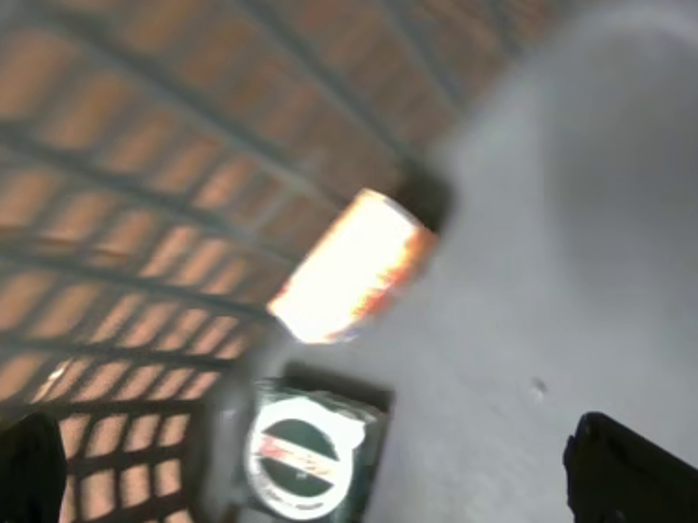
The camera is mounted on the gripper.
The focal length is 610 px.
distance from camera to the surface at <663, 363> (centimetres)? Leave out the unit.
26.8
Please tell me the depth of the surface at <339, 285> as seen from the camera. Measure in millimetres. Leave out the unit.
275
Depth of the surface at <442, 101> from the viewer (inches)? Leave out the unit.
11.0
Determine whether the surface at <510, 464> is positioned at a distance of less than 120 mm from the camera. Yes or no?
no
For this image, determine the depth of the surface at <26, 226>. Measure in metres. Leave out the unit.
0.179
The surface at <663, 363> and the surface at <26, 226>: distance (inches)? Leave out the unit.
10.0
